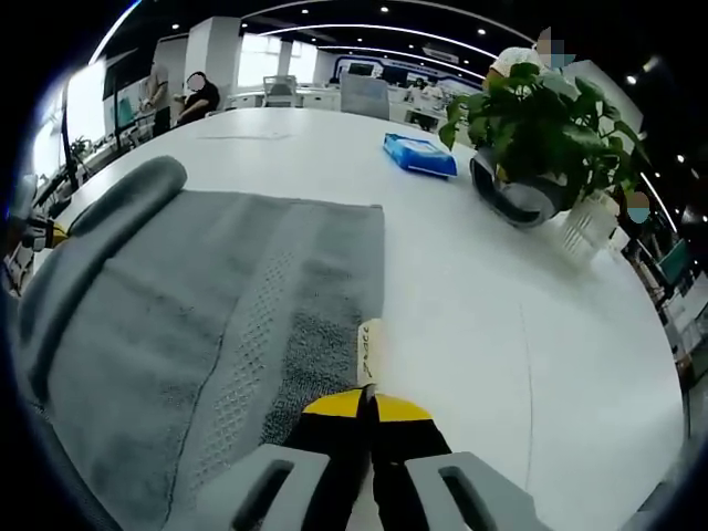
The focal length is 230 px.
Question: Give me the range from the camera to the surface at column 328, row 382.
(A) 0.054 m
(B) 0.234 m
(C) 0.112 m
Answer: C

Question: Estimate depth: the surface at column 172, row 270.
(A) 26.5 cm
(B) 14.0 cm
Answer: B

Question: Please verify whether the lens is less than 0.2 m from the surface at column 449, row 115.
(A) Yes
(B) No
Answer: B

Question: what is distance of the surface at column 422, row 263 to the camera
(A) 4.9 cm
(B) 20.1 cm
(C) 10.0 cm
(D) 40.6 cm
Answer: B

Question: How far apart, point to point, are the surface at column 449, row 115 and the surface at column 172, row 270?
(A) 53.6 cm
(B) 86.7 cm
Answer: A

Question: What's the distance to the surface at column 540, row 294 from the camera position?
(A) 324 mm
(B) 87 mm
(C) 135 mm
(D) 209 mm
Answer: D

